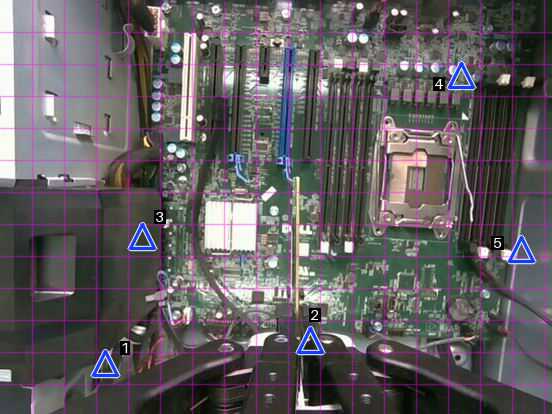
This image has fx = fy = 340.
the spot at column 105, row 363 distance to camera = 245 millimetres.
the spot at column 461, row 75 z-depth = 287 millimetres.
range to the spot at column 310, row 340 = 112 millimetres.
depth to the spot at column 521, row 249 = 290 millimetres.
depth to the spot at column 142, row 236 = 238 millimetres.
